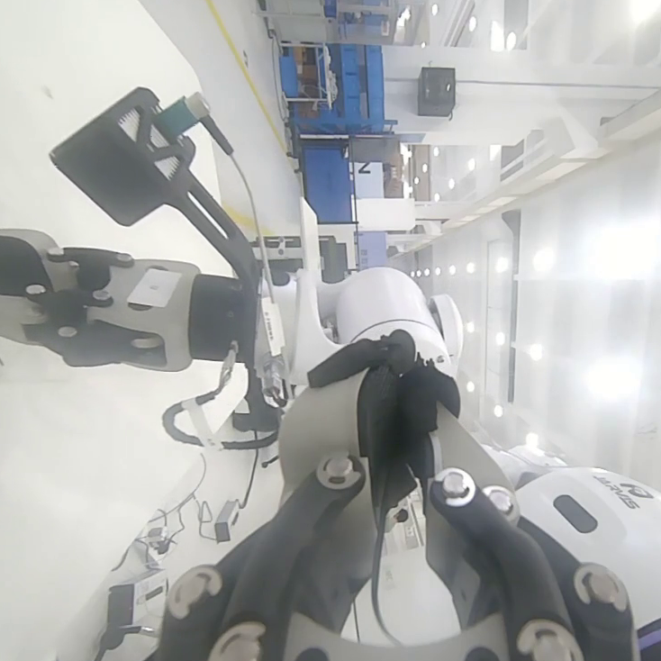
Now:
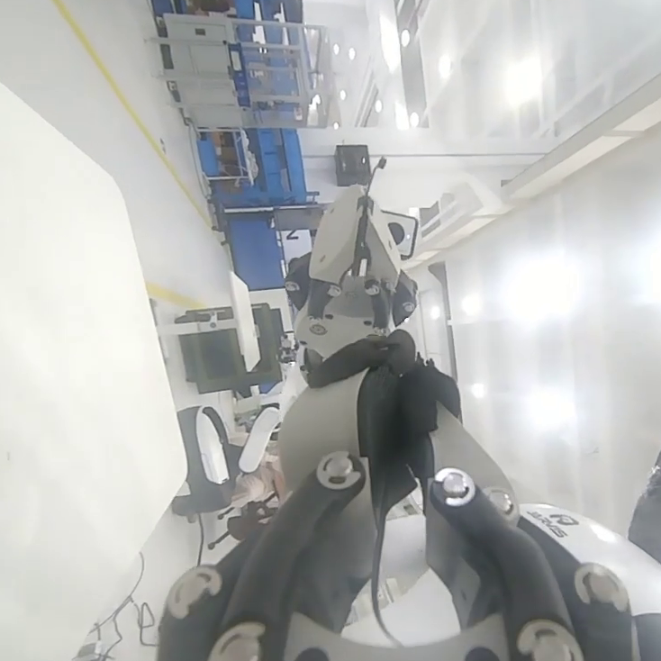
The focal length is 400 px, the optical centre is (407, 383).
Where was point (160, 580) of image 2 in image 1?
[218, 486]
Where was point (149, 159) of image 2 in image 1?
[231, 74]
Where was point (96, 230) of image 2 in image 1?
hidden
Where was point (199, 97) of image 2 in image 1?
[285, 6]
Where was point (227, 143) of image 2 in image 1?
[308, 61]
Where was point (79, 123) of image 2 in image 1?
[167, 28]
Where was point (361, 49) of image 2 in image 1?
out of view
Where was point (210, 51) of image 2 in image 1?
out of view
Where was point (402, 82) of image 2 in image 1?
out of view
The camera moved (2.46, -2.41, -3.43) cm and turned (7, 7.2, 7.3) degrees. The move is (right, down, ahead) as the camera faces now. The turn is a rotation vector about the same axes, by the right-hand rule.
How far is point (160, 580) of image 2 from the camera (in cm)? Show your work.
Match in image 1: (218, 486)
Lens distortion: small
With the camera's turn undone = (218, 486) rotated by (-7, -7.2, -7.3) degrees = (162, 580)
Shift in x = 162 − 160 = 2 px, too small to triangulate
Estimated depth ≈ 223.2 cm
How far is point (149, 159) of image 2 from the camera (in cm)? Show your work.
Match in image 1: (231, 74)
Lens distortion: small
With the camera's turn undone = (231, 74) rotated by (-7, -7.2, -7.3) degrees = (149, 155)
Shift in y = 155 − 159 = -4 px, too small to triangulate
Estimated depth ≈ 339.9 cm
